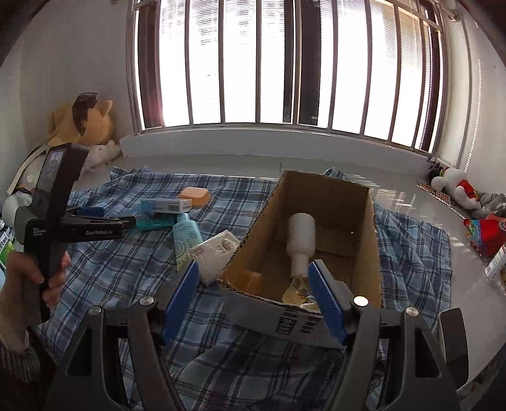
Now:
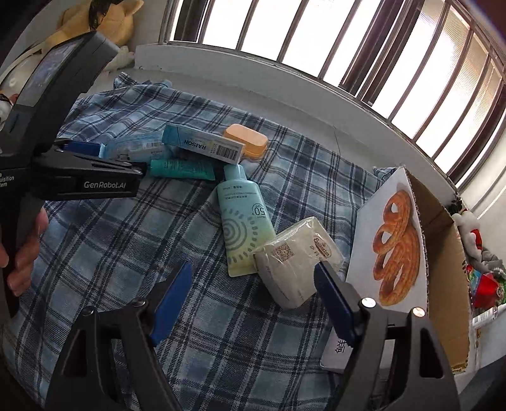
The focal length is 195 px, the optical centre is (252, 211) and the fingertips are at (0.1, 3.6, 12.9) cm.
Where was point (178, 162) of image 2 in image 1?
[151, 220]
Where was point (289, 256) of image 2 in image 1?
[201, 253]
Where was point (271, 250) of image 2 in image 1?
[191, 251]
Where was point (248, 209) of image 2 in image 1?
[186, 235]
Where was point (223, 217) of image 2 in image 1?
[174, 242]
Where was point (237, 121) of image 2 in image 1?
[192, 184]
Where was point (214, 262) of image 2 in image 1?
[170, 266]
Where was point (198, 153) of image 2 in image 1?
[163, 212]
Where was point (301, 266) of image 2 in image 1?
[208, 257]
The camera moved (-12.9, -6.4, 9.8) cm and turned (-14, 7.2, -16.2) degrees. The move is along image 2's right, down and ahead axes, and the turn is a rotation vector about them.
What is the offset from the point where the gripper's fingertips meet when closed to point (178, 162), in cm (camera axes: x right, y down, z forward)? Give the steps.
In image 1: (151, 220)
Lens distortion: too large to triangulate
Depth by eye: about 18.5 cm
Right of the camera: about -7.6 cm
Down from the camera: about -5.0 cm
From the fingertips = (right, down, depth) - fingertips = (-7.6, -5.0, 18.5) - (0.1, 3.6, 12.9) = (-7.7, -8.6, 5.6) cm
Between the fingers? no
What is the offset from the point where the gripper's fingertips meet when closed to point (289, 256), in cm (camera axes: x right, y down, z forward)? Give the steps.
In image 1: (201, 253)
Lens distortion: small
Without the rotation = (201, 253) rotated by (14, -7.2, 16.2) degrees = (172, 186)
Disparity in x = 172 - 289 = -117 px
Pixels from centre = 172 - 252 = -80 px
Depth = (focal length * move right - pixels from centre * move ahead) / disparity = (195 * (-12.9) - (-80) * 9.8) / (-117) = (-2515.5 - (-784)) / (-117) = -1731.5 / (-117) = 14.8 cm
Right of the camera: about 2.9 cm
Down from the camera: about 3.6 cm
From the fingertips = (right, down, depth) - fingertips = (2.9, 3.6, 14.8) - (0.1, 3.6, 12.9) = (2.8, 0.0, 1.9) cm
Between the fingers? no
